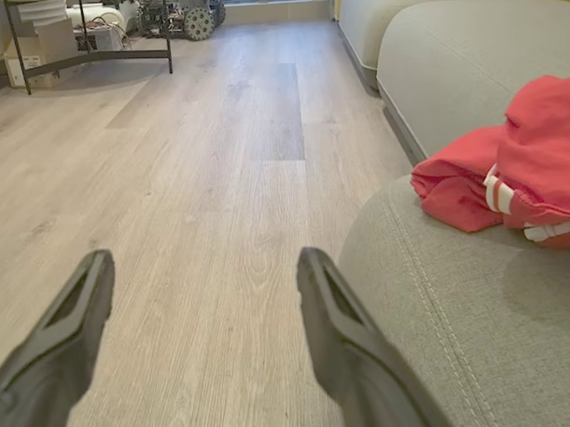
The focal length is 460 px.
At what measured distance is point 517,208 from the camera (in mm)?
340

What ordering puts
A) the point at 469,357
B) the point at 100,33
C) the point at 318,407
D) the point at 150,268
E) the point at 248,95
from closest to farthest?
the point at 469,357 → the point at 318,407 → the point at 150,268 → the point at 248,95 → the point at 100,33

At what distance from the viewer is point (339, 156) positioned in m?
1.423

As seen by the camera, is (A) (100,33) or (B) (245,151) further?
(A) (100,33)

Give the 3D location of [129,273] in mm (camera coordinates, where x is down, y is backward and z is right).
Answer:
(127, -937, -320)

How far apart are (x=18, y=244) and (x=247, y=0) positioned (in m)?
3.242

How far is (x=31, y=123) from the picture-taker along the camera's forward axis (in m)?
1.735

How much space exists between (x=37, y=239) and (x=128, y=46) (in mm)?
2293

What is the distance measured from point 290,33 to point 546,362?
3.067 meters

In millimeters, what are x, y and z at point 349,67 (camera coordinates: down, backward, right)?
(-686, -2255, 299)

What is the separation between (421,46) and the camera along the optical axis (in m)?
1.250

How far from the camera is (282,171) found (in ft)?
4.392

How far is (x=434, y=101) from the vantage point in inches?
43.11

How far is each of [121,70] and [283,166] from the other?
1.532 meters

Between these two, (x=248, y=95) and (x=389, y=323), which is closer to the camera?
(x=389, y=323)

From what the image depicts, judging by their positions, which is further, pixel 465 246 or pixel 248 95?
pixel 248 95

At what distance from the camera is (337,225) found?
1.101m

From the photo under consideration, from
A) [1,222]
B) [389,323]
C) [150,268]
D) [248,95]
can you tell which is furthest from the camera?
[248,95]

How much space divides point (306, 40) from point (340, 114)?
1317 mm

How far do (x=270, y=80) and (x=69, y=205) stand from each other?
4.074ft

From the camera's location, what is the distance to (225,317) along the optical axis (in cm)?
84.2

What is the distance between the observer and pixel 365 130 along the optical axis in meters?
1.577

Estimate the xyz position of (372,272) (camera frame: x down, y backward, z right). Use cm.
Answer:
(5.4, -44.8, 7.7)
